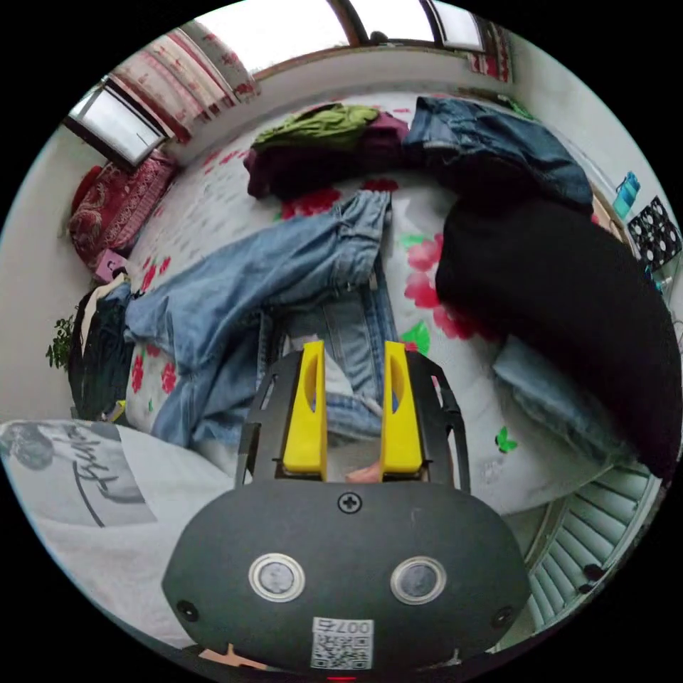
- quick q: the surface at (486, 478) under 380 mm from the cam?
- yes
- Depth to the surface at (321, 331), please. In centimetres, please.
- 26.8 cm
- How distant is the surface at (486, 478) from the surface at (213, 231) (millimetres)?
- 765 mm
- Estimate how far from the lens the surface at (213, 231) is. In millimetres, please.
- 427 mm
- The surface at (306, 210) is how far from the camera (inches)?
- 13.5 in
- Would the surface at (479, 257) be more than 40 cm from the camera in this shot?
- no
